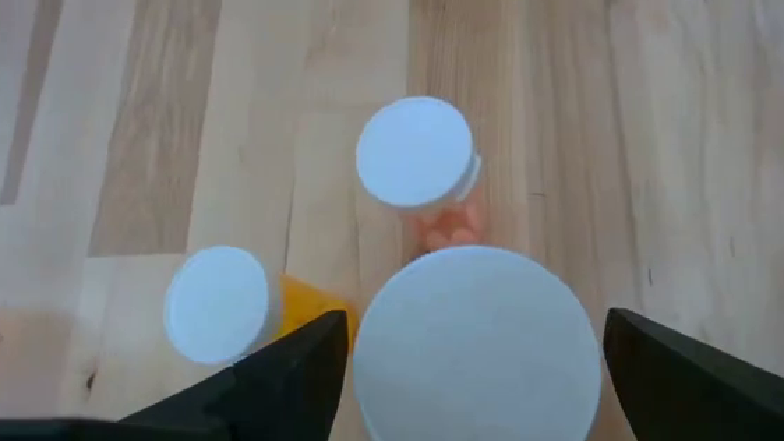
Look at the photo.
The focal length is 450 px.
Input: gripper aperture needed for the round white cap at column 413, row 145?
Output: The estimated width of the round white cap at column 413, row 145 is 0.026 m.
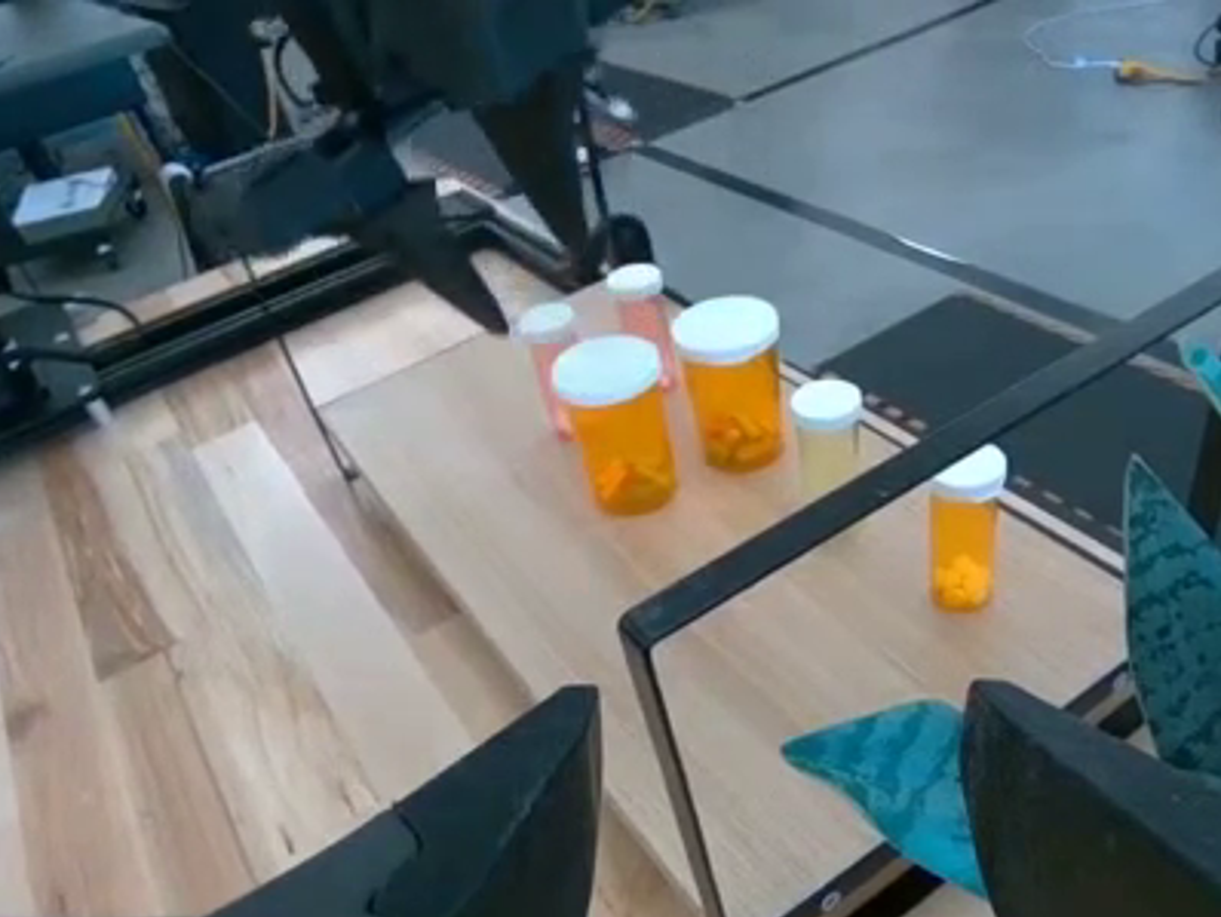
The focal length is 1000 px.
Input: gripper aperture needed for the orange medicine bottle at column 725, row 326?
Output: The estimated width of the orange medicine bottle at column 725, row 326 is 0.038 m.
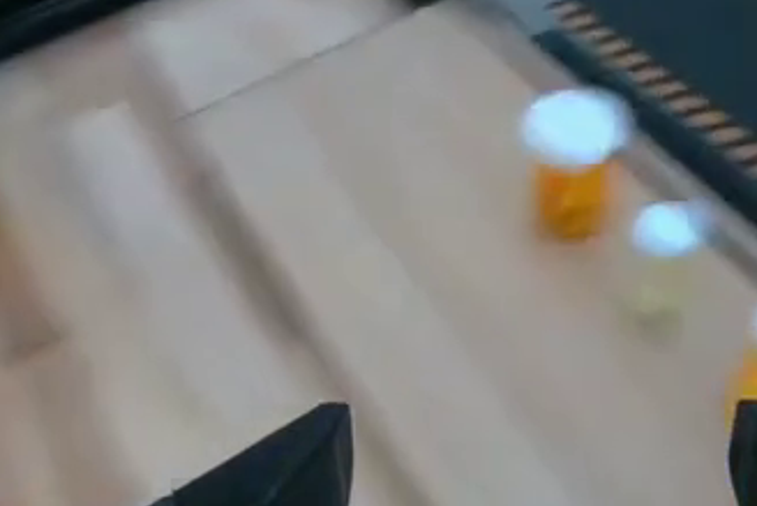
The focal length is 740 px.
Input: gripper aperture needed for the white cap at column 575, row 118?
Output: The estimated width of the white cap at column 575, row 118 is 0.049 m.
